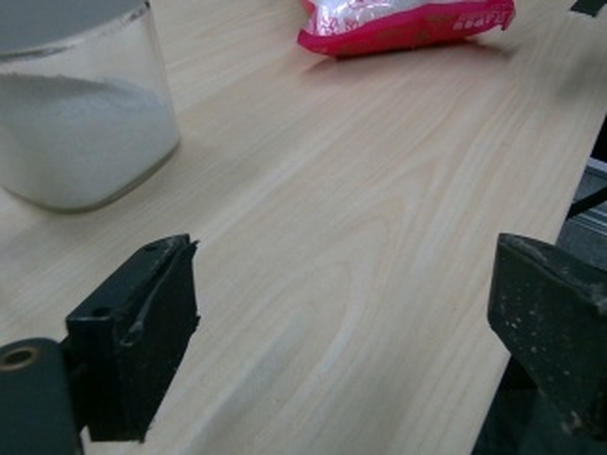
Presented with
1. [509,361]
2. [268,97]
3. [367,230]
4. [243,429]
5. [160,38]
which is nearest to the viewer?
[243,429]

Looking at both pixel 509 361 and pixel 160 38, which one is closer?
pixel 509 361

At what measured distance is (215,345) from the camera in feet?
0.430

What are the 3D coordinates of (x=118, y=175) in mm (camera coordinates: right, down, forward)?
(-76, -21, 170)

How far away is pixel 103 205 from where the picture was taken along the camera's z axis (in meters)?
0.171

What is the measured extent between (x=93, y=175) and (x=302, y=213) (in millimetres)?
84

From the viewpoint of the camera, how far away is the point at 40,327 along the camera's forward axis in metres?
0.133

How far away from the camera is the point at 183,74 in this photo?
0.248m

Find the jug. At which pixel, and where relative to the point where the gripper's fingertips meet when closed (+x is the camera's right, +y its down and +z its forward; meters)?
(50,122), offset (-0.097, -0.043, 0.027)

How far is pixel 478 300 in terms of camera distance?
0.485 feet

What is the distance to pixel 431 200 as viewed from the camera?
0.184 m

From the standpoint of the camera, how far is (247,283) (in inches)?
5.84

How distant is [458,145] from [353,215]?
0.081 metres

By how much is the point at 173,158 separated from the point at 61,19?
0.077m

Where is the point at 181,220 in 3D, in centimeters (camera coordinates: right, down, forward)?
(-4.9, -0.3, 16.7)

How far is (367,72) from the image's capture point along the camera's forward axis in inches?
10.32

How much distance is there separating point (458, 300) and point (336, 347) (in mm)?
49

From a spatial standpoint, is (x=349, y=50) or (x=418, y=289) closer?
(x=418, y=289)
